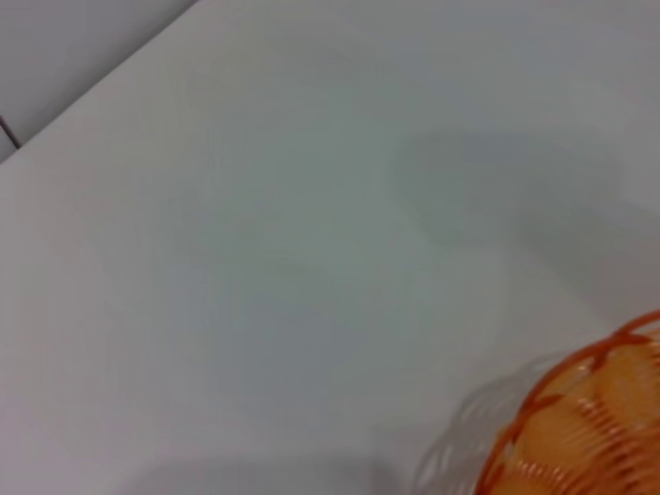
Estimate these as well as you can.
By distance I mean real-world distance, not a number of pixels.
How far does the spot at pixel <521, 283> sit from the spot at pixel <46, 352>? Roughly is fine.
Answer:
0.19 m
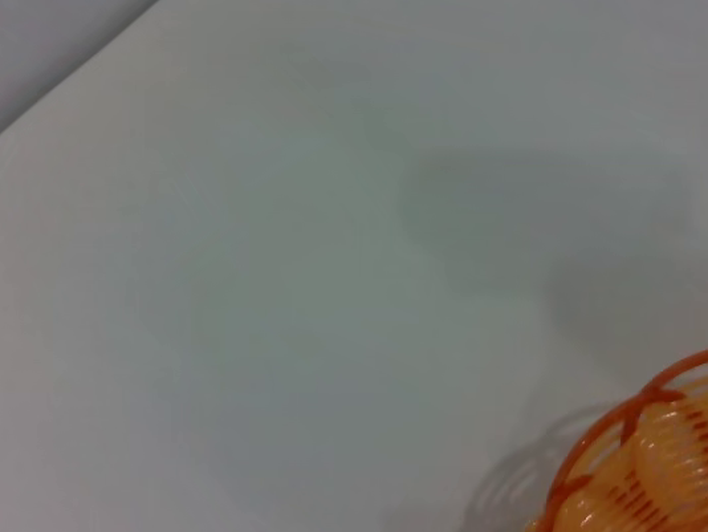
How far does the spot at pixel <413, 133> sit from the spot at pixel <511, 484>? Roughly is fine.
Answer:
0.14 m
